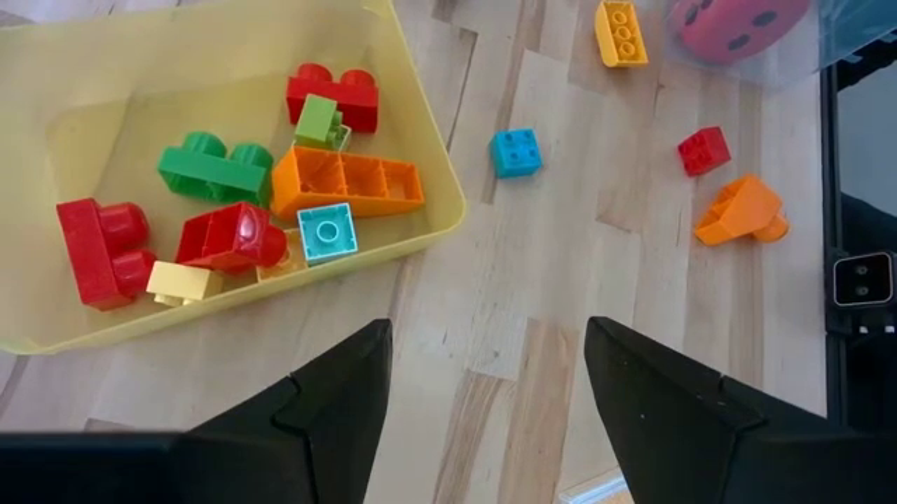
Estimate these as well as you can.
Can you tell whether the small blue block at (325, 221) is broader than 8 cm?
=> no
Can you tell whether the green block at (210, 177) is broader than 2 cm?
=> yes
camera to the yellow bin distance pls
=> The depth of the yellow bin is 32.0 cm.
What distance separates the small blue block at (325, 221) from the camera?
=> In this image, the depth of the small blue block at (325, 221) is roughly 28.8 cm.
